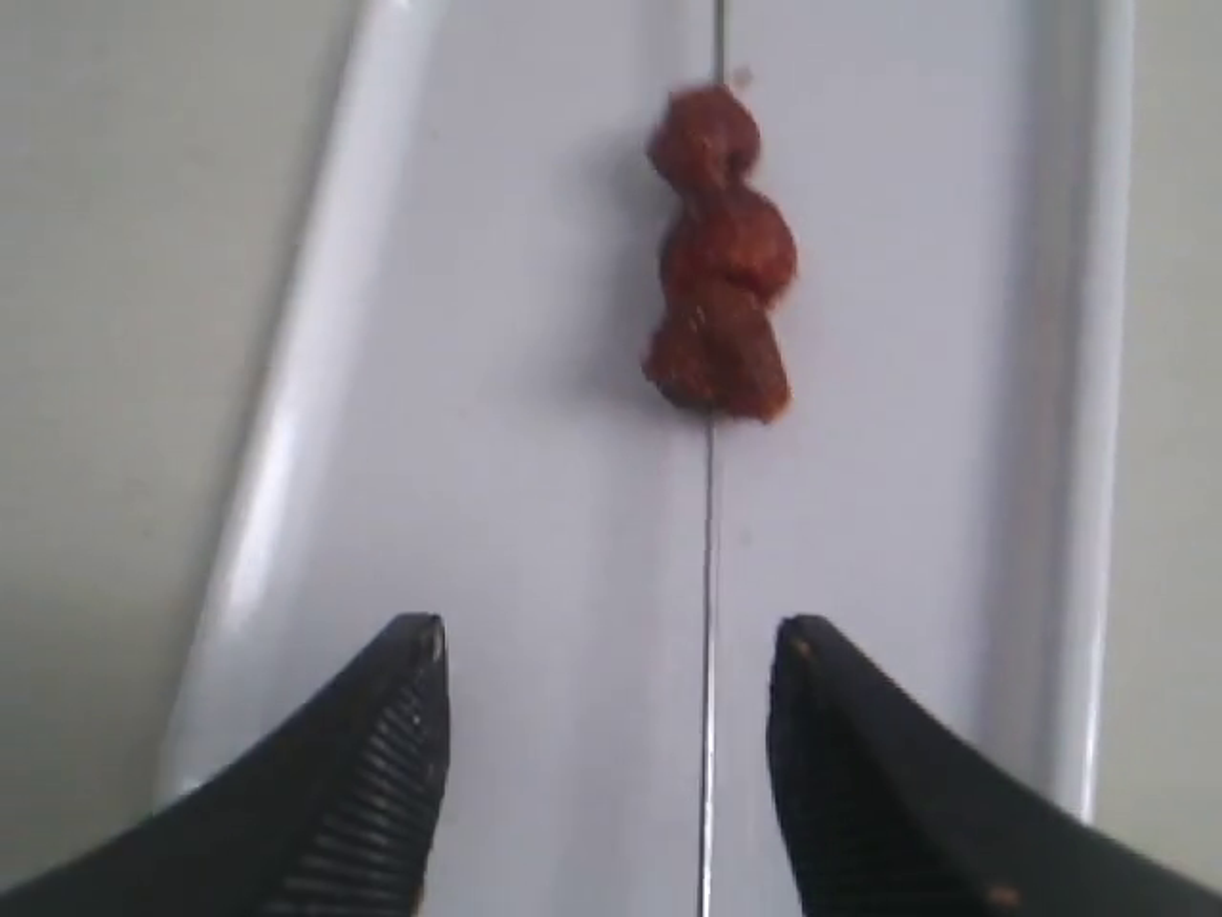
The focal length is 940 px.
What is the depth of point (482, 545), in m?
0.217
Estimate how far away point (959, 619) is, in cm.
17.7
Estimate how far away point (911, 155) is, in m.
0.204
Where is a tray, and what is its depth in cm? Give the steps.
Pixel: (468, 457)
Endpoints: (250, 442), (1109, 467)
Size in pixels = √((1109 - 250)² + (467 - 442)²) = 859 px
Real size ≈ 19.3 cm
Distance from the camera = focal length × real size / size in pixels = 940 × 19.3 / 859 = 21.1 cm
